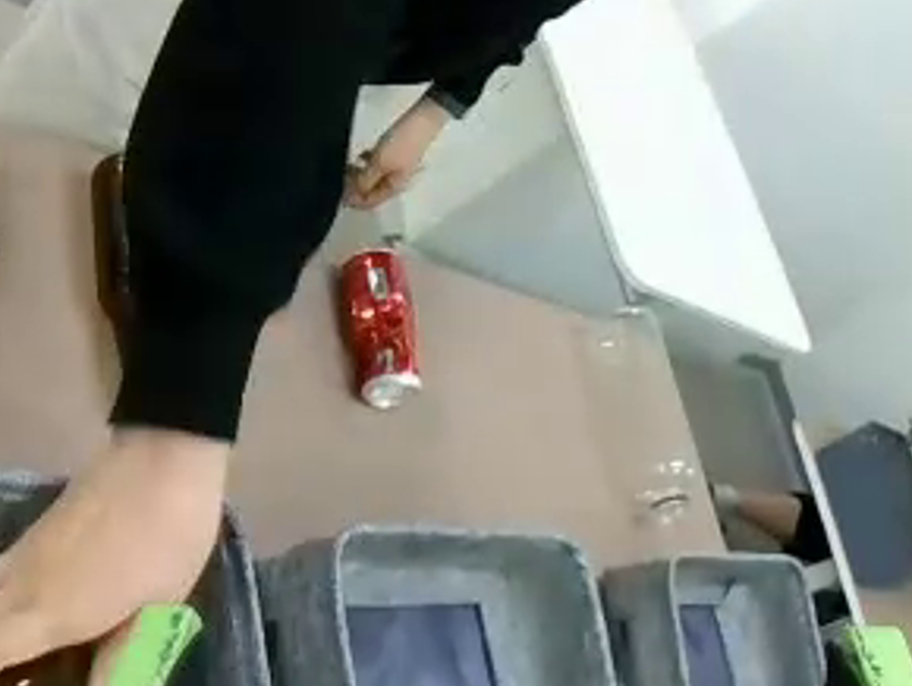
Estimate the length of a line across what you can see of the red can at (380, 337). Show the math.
Actual size ≈ 13.8 cm
Endpoints: (371, 249), (388, 406)
Size in the image = sqrt((388 - 371)^2 + (406 - 249)^2) = 158 px
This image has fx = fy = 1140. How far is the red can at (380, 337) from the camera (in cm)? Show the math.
Depth = focal length * actual size / size in the image = 1140 * 13.8 / 158 = 99.6 cm
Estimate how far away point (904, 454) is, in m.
2.033
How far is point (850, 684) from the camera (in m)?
0.124
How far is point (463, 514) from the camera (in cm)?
97.3
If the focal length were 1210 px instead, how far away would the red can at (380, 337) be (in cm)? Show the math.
Depth = focal length * actual size / size in the image = 1210 * 13.8 / 158 = 105.7 cm
